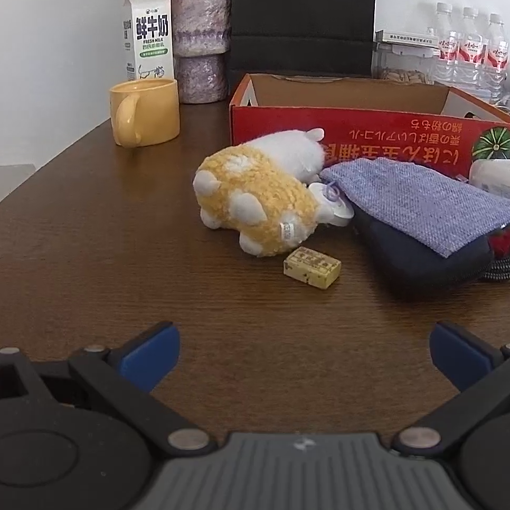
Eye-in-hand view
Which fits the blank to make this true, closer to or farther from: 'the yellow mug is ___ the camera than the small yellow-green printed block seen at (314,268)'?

farther from

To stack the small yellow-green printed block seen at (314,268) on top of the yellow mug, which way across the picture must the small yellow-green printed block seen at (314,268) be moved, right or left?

left

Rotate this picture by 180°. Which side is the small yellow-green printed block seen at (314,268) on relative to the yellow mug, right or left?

left

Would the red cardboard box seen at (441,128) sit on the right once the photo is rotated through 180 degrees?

no

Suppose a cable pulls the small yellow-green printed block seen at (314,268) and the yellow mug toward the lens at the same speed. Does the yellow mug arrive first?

no

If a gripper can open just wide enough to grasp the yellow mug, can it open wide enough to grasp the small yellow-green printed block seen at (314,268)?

yes

